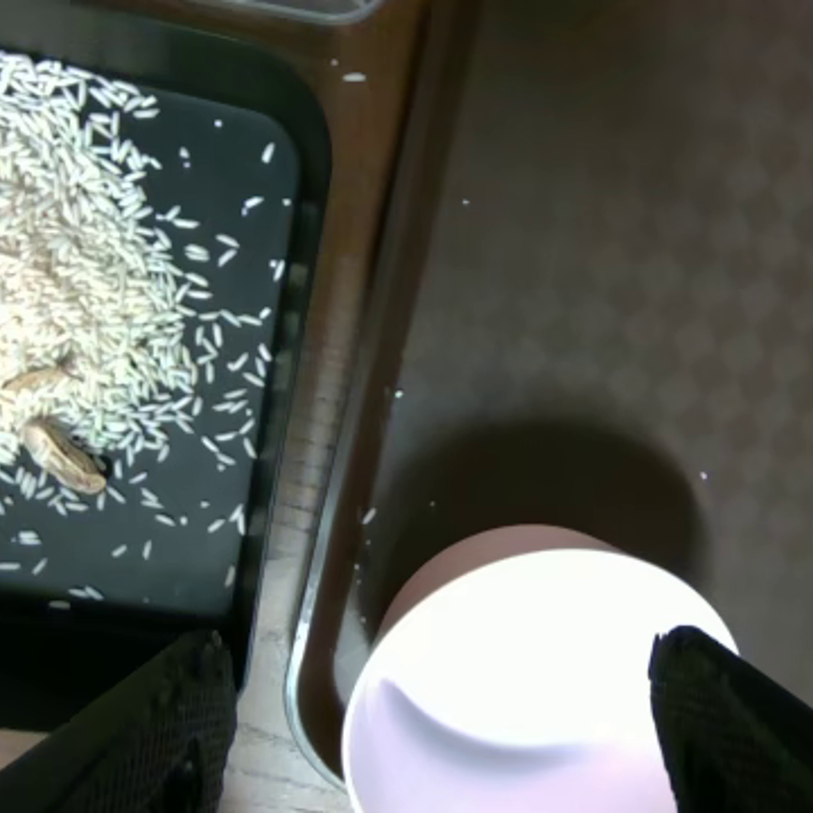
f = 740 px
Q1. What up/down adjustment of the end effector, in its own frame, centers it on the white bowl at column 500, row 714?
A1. down: 13.9 cm

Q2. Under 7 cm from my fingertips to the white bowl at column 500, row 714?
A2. no

